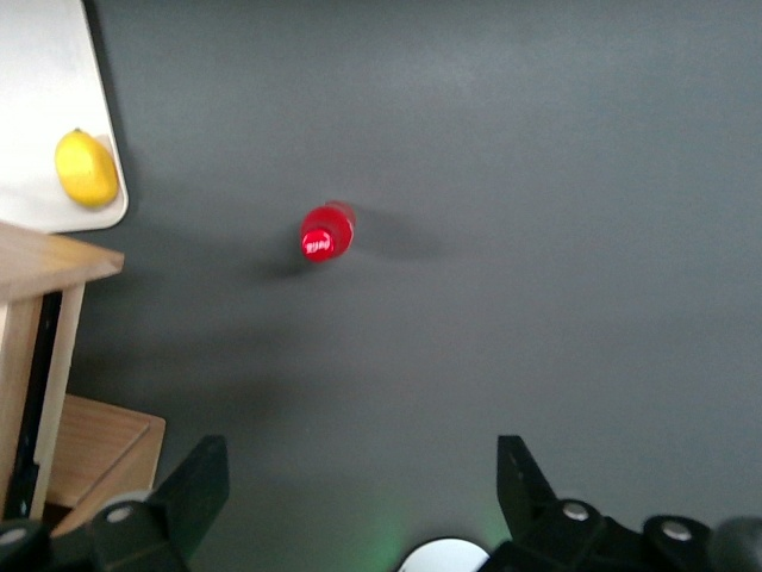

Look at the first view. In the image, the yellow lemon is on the left.
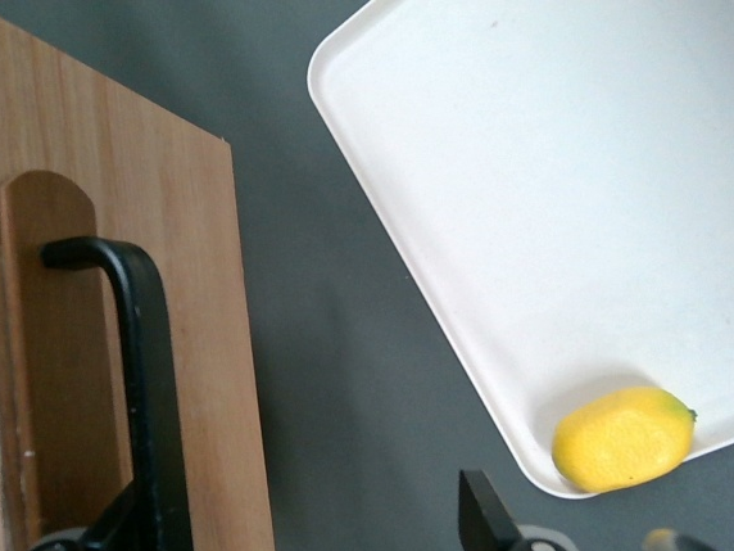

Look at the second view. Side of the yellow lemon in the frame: right.
